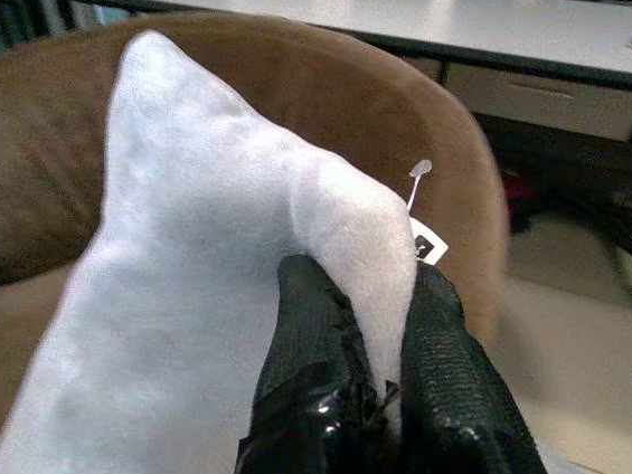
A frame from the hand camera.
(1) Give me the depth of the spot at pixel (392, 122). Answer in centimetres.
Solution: about 59.4 cm
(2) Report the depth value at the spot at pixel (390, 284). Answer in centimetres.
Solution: about 6.8 cm
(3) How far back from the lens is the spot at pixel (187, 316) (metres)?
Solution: about 0.114 m
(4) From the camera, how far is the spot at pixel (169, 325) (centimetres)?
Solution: about 11.4 cm
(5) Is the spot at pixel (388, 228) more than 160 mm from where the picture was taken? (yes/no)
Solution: no
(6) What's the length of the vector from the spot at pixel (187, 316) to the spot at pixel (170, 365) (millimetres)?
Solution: about 12 mm
